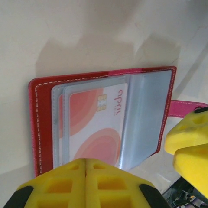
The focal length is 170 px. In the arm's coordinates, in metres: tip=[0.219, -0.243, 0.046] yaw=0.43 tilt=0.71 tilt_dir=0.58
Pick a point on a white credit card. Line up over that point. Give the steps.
White credit card: pixel (94, 121)
Where the gripper would land: (64, 149)
Error right in the picture ≈ 0.024 m
Error up in the picture ≈ 0.012 m
Picture right, in the arm's axes = (cos(yaw), sin(yaw)) = (cos(0.43), sin(0.43)) = (0.909, 0.417)
Picture up, in the arm's axes = (-sin(yaw), cos(yaw)) = (-0.417, 0.909)
Move = error right * picture right + error up * picture up = 0.024 * (0.909, 0.417) + 0.012 * (-0.417, 0.909) = (0.017, 0.021) m
New position = tip + move = (0.219, -0.243) + (0.017, 0.021) = (0.236, -0.222) m
Distance to move = sqrt(0.017^2 + 0.021^2) = 0.027 m
Lined up before moving (within 0.02 m)? 0.027 >= 0.02, so no
